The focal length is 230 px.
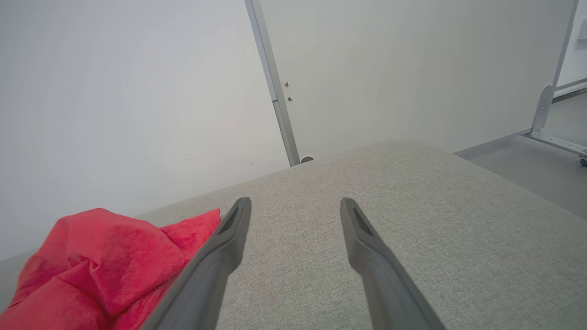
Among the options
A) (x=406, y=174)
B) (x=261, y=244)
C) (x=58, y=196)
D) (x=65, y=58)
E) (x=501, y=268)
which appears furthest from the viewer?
(x=58, y=196)

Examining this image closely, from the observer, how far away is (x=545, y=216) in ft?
0.711

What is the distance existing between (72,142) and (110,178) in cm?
11.1

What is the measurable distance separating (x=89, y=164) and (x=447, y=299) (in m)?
0.704

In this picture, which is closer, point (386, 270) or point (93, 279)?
point (386, 270)

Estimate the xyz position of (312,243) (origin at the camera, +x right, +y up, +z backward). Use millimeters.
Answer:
(21, -85, -246)

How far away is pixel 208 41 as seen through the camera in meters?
0.467

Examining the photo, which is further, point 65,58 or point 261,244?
point 65,58

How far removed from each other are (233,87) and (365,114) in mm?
395

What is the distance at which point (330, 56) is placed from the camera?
59.5cm

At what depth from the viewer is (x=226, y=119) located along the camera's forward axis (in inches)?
21.44

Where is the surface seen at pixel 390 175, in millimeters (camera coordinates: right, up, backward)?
(144, -15, -333)

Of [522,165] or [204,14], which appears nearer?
[204,14]

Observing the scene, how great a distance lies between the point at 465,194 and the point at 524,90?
847mm

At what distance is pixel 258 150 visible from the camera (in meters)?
0.593

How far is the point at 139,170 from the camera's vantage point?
1.811 feet

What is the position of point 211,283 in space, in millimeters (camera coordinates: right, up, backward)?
(-25, -37, -70)

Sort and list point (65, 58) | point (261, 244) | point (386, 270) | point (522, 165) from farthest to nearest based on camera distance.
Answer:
point (522, 165) → point (65, 58) → point (261, 244) → point (386, 270)

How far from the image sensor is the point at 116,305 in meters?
0.188

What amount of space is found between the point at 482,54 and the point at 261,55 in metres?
0.688

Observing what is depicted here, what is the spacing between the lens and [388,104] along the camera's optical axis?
27.08 inches

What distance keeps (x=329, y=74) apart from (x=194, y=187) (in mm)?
474

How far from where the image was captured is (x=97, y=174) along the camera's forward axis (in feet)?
1.756
